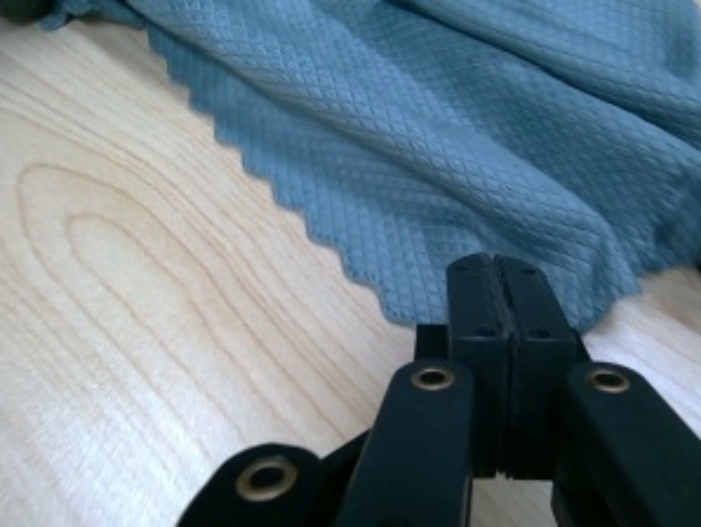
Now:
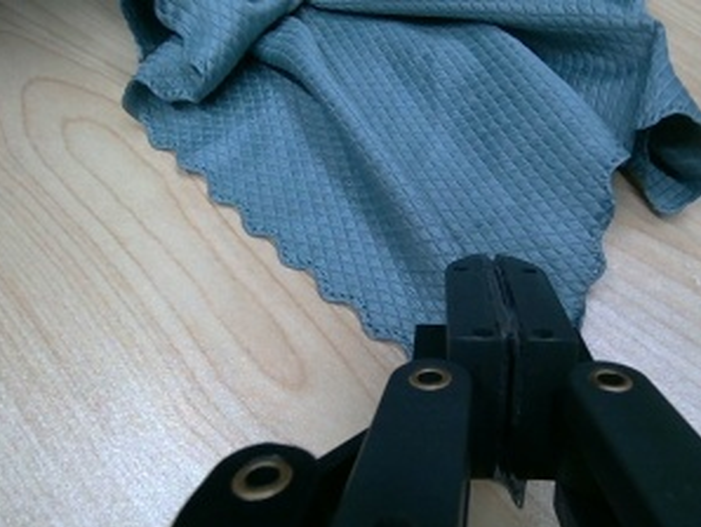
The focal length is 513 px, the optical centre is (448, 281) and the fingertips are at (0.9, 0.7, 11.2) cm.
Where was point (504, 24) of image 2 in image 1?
[560, 76]
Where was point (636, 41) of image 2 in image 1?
out of view
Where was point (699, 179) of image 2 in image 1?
out of view
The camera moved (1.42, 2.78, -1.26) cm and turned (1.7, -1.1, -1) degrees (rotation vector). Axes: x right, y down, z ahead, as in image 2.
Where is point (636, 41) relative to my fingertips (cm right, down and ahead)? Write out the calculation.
Match in image 1: out of view, so can't triangulate
Depth ≈ 11.9 cm
Right of the camera = (x − centre x) × depth / focal length = (636 − 448) × 11.9 / 513 = 4.4 cm
Down from the camera = (y − centre y) × depth / focal length = (41 − 281) × 11.9 / 513 = -5.6 cm
Offset = (right, down, depth) − fingertips = (4.4, -5.6, 11.9) − (0.9, 0.7, 11.2) = (3.5, -6.3, 0.7) cm
Between the fingers? no
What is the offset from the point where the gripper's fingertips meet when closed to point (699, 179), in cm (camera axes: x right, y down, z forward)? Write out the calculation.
Match in image 1: out of view, so can't triangulate
Depth ≈ 11.9 cm
Right of the camera = (x − centre x) × depth / focal length = (699 − 448) × 11.9 / 513 = 5.8 cm
Down from the camera = (y − centre y) × depth / focal length = (179 − 281) × 11.9 / 513 = -2.4 cm
Offset = (right, down, depth) − fingertips = (5.8, -2.4, 11.9) − (0.9, 0.7, 11.2) = (4.9, -3.1, 0.7) cm
Between the fingers? no
